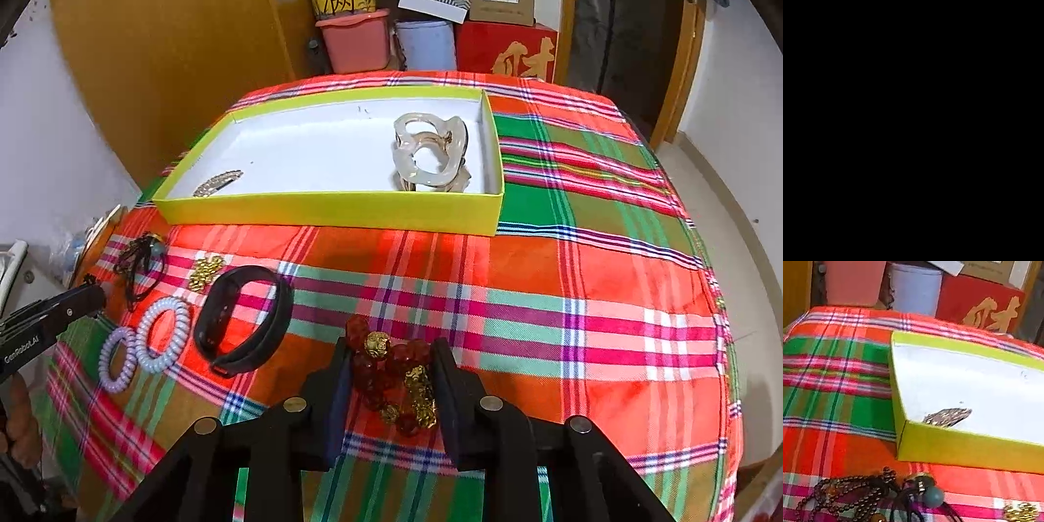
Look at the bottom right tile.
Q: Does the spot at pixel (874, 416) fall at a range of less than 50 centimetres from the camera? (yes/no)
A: Yes
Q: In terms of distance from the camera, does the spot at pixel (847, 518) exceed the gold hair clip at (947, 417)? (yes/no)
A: No
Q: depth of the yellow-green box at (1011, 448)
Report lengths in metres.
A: 0.202 metres
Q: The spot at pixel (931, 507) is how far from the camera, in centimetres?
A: 16.9 centimetres
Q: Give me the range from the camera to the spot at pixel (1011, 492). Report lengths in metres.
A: 0.202 metres
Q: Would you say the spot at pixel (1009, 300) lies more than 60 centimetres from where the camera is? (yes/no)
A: Yes
